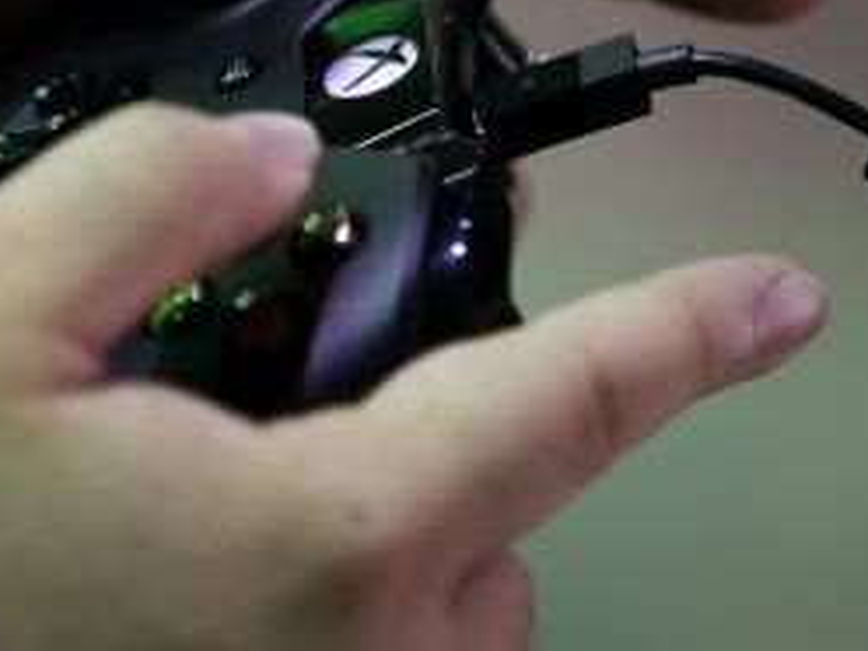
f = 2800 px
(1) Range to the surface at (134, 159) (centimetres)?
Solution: 30.5
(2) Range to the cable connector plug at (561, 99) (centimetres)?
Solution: 35.8
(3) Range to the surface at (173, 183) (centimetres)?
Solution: 30.4
